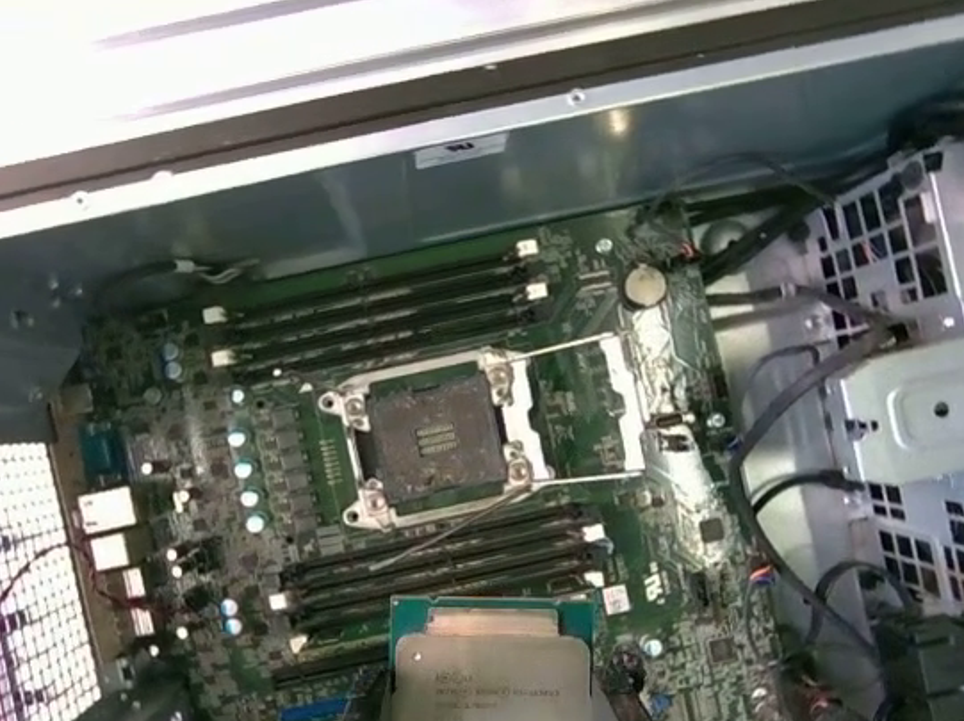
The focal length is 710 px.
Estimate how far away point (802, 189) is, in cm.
34.7
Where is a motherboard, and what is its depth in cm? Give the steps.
Pixel: (485, 417)
Edges: (143, 577), (724, 486)
Span in the image = sqrt((724 - 143)^2 + (577 - 486)^2) = 588 px
Actual span ≈ 28.3 cm
Depth = focal length * actual span / span in the image = 710 * 28.3 / 588 = 34.2 cm
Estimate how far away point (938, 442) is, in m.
0.264
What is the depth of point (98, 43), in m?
0.355
